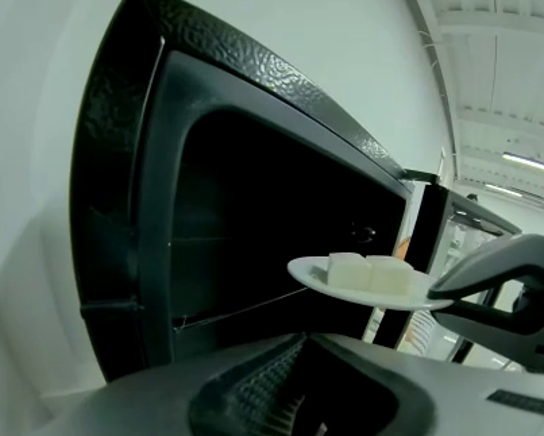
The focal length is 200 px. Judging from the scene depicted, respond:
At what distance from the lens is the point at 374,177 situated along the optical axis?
0.169 m

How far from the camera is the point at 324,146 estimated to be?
0.373 feet

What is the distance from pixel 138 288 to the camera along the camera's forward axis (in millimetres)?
66

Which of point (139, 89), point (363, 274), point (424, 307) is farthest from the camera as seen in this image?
point (363, 274)

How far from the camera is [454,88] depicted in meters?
1.716

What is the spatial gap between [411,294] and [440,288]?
24 mm

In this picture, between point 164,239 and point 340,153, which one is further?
point 340,153

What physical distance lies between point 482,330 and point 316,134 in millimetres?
168

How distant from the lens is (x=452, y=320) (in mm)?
95

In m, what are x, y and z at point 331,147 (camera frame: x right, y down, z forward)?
(0.035, -0.043, 0.118)

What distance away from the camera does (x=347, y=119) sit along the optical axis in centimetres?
12.0

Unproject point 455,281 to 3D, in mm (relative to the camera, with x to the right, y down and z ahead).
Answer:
(121, 41, 98)

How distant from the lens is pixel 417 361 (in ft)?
0.181

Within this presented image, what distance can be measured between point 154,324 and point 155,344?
0.011 metres

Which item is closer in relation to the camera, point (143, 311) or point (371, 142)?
point (143, 311)

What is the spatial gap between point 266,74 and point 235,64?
0.049ft

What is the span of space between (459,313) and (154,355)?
178 millimetres

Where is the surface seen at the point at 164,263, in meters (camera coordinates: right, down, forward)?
(-0.040, 0.016, 0.071)

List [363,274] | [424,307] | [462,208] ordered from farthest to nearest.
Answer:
[462,208] → [363,274] → [424,307]

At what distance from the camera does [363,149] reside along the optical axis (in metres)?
0.143

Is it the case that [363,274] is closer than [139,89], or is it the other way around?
[139,89]

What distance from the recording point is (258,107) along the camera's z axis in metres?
0.081

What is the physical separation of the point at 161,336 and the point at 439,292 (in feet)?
0.539
